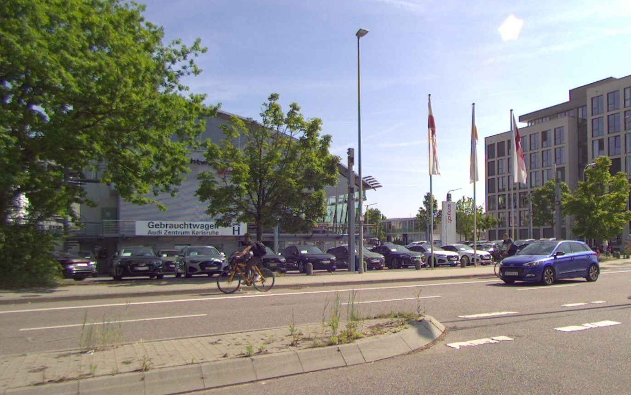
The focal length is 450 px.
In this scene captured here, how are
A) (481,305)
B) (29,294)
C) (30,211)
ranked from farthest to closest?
1. (30,211)
2. (29,294)
3. (481,305)

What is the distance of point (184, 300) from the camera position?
1102cm

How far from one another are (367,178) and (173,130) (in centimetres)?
2821

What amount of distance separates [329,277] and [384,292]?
5.00m

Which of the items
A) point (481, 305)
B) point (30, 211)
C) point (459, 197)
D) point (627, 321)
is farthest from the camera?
point (459, 197)

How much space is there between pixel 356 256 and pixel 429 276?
3.27 meters

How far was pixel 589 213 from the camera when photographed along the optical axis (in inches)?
1100

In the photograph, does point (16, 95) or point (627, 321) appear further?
point (16, 95)

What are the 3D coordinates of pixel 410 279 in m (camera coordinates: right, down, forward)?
(3.53, 2.91, 16.29)

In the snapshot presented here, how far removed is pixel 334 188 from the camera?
41.4 metres

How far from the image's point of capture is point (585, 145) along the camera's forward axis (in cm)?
7357

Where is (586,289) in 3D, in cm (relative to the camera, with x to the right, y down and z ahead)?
(722, 232, 1124)

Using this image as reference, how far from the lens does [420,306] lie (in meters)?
8.63

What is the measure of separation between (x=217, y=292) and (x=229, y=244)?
24.3 metres

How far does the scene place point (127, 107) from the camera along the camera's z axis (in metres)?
14.6

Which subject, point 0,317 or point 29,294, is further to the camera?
point 29,294

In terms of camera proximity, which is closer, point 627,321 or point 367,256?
point 627,321

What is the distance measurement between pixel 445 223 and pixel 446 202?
1436mm

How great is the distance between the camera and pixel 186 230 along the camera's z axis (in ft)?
113

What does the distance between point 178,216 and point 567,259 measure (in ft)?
92.4

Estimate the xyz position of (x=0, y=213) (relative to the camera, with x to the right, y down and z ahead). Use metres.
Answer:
(-10.47, 0.55, 16.04)

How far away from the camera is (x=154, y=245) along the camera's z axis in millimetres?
34507

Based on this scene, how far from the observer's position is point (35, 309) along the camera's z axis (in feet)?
32.8
